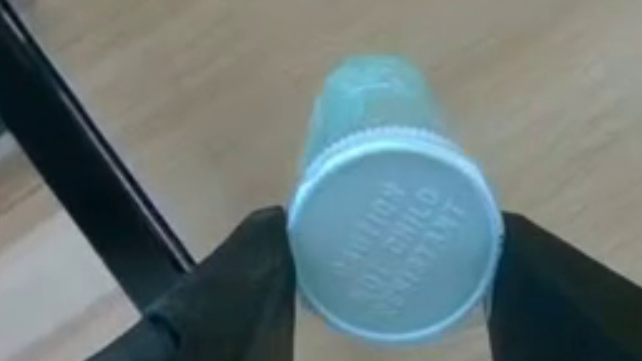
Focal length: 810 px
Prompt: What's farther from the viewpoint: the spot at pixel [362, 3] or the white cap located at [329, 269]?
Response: I think the spot at pixel [362, 3].

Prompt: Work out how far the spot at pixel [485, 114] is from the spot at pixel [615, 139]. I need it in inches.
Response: 1.1 inches

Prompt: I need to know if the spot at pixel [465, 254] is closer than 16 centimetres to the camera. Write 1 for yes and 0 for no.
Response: 1

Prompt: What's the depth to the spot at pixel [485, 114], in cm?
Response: 16.8 centimetres.

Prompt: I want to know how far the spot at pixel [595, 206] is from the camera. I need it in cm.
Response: Its depth is about 17.0 centimetres.

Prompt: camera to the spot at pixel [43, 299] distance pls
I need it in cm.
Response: Maybe 32.9 centimetres.

